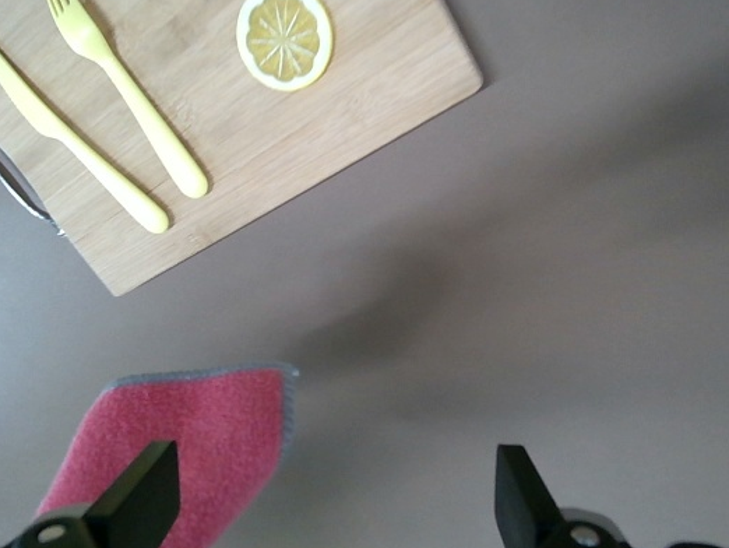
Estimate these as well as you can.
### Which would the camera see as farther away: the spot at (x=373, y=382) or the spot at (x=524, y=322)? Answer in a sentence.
Of the spot at (x=373, y=382) and the spot at (x=524, y=322), the one sitting further away is the spot at (x=373, y=382).

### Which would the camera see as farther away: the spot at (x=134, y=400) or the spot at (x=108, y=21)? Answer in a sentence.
Of the spot at (x=134, y=400) and the spot at (x=108, y=21), the one sitting further away is the spot at (x=108, y=21).

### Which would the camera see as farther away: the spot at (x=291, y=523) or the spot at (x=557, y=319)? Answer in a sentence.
Of the spot at (x=291, y=523) and the spot at (x=557, y=319), the one sitting further away is the spot at (x=291, y=523).

